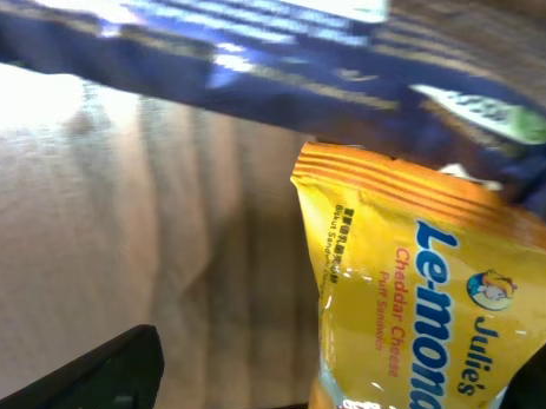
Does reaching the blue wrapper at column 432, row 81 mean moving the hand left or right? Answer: I'm going with right.
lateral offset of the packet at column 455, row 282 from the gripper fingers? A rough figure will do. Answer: For the packet at column 455, row 282: 1 in to the right.
